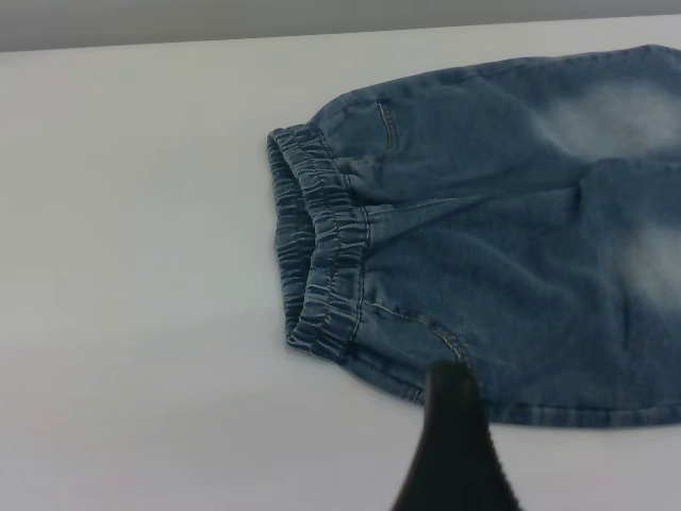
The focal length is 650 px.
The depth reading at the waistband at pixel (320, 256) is 47.9 cm.
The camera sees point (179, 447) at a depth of 40.5 cm.
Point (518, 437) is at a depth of 42.1 cm.
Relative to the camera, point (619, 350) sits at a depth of 45.3 cm.
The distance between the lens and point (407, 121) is 56.1 cm.
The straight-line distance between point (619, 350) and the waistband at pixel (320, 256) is 21.9 cm.
